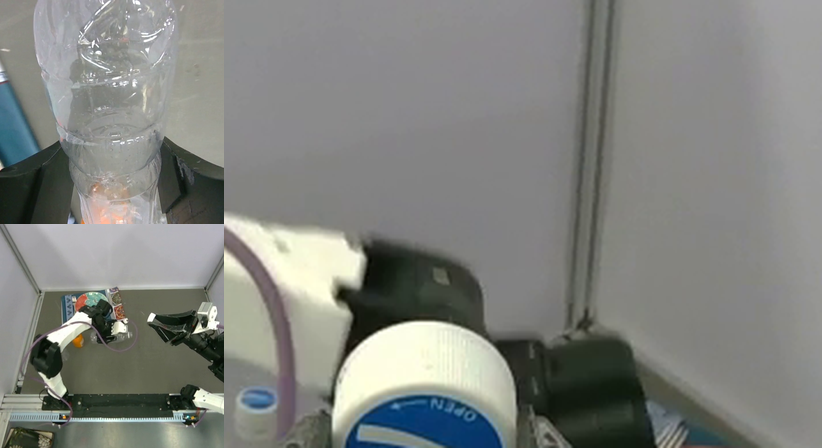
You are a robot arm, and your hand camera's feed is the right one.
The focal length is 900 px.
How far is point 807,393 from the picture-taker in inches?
35.75

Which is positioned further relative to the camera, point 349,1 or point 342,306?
point 349,1

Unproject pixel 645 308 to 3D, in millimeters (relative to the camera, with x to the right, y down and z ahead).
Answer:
(145, 103, 1083)

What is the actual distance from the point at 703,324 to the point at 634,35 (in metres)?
0.33

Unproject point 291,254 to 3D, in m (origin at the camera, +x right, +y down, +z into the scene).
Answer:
(-0.107, 0.014, 0.411)

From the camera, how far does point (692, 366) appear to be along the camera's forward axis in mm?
1036

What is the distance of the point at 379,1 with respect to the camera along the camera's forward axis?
2.838 feet

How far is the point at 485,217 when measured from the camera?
3.408 feet

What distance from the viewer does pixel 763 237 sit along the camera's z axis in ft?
3.01

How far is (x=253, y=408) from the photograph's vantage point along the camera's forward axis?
0.60 m

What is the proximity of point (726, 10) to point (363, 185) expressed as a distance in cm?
39.4

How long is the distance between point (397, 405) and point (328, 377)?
0.28m

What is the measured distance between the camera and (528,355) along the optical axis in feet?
1.41

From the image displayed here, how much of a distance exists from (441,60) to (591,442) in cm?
58.6

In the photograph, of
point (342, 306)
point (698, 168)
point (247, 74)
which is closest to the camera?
point (342, 306)

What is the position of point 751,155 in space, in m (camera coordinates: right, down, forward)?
(0.222, -0.065, 0.909)

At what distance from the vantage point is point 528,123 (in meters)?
1.03

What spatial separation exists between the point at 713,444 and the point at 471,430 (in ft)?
2.72

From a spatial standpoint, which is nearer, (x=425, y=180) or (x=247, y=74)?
(x=247, y=74)

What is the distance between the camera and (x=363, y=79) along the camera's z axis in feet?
2.90

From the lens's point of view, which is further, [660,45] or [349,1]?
[660,45]

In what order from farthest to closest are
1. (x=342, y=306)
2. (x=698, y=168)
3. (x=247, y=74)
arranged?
(x=698, y=168)
(x=247, y=74)
(x=342, y=306)

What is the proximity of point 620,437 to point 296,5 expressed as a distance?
55.2 cm
